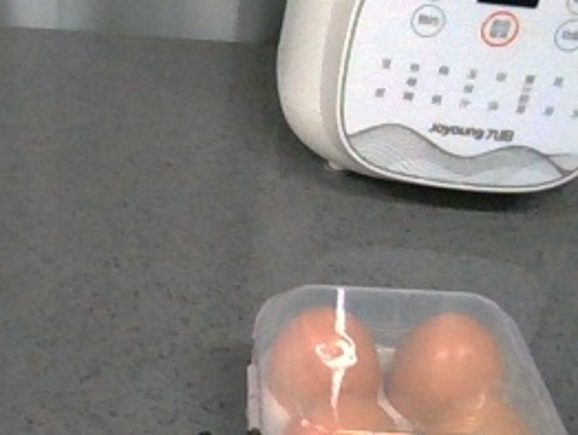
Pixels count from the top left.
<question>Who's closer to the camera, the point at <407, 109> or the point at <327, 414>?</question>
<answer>point at <327, 414></answer>
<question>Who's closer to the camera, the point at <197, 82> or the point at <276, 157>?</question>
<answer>point at <276, 157></answer>
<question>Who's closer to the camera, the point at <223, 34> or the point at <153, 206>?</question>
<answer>point at <153, 206></answer>
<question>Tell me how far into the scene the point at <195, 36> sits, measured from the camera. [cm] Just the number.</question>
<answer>76</answer>
